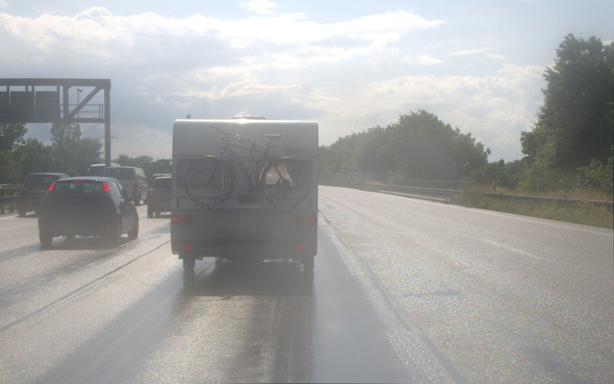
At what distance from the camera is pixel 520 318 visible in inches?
462

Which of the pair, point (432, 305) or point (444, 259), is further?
point (444, 259)

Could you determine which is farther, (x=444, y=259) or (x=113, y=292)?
(x=444, y=259)

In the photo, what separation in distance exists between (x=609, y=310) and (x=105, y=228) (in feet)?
41.5

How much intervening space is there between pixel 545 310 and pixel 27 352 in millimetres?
6169

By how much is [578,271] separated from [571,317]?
6.19m

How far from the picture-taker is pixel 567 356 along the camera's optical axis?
9.40m

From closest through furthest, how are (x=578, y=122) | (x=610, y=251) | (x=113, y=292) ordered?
(x=113, y=292) < (x=610, y=251) < (x=578, y=122)

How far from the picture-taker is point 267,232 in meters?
15.7

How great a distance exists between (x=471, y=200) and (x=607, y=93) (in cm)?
1205

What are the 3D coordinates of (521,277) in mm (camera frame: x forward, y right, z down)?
(16674, 3296, 1353)

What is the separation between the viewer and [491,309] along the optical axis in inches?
508

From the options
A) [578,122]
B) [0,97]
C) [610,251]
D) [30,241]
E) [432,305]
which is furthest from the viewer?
[0,97]

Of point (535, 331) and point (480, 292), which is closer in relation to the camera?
point (535, 331)

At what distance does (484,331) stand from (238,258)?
6.06m

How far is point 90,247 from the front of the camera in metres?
22.8

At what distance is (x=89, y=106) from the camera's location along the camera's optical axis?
73.9 metres

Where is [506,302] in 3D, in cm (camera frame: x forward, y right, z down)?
(1345, 247, 140)

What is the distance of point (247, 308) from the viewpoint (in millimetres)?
12730

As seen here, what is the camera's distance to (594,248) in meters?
24.0

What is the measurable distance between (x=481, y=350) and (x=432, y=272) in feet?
25.8

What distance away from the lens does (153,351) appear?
31.0 feet

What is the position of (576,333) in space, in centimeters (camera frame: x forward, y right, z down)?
(1069, 265, 141)
